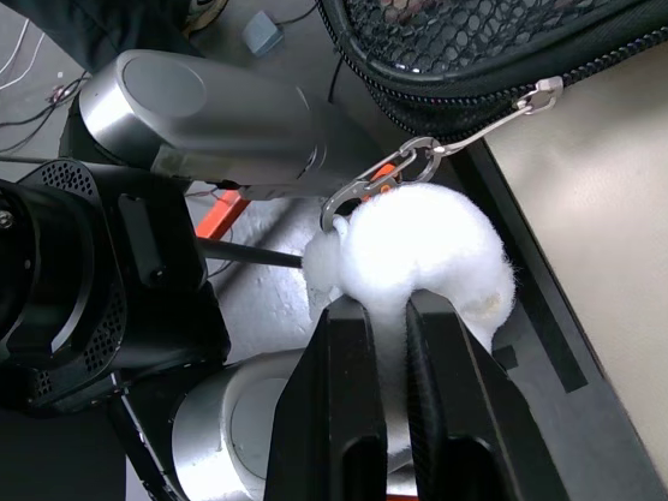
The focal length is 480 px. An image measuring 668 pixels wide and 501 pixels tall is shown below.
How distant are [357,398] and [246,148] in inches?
12.59

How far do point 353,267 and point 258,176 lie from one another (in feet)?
1.047

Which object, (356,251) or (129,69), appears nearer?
(356,251)

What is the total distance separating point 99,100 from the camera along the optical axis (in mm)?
298

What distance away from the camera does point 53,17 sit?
74.8 centimetres

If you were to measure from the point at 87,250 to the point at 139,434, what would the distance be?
0.109 m

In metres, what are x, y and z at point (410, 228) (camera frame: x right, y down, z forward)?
(0.015, -0.004, 0.095)

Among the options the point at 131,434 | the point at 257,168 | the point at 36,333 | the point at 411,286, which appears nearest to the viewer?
the point at 411,286

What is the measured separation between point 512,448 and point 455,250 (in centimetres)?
4.3

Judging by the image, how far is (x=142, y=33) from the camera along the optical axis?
32.37 inches

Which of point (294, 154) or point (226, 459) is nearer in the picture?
point (226, 459)

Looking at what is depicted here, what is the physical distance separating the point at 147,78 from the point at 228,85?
2.42 inches

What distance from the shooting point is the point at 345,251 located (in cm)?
9.4

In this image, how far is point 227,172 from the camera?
1.204ft

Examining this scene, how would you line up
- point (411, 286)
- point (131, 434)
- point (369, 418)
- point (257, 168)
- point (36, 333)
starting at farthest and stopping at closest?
point (257, 168) > point (131, 434) > point (36, 333) > point (411, 286) > point (369, 418)

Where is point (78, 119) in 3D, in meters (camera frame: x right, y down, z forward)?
(-0.166, -0.085, 0.310)

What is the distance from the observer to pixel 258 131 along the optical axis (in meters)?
0.368

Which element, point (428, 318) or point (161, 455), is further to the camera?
point (161, 455)

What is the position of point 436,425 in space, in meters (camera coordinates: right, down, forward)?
(0.014, 0.024, 0.063)

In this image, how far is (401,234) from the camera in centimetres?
9.4

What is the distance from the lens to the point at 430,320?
0.078 metres

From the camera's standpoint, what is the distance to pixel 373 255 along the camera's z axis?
9.1cm

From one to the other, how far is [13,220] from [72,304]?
4.0 cm
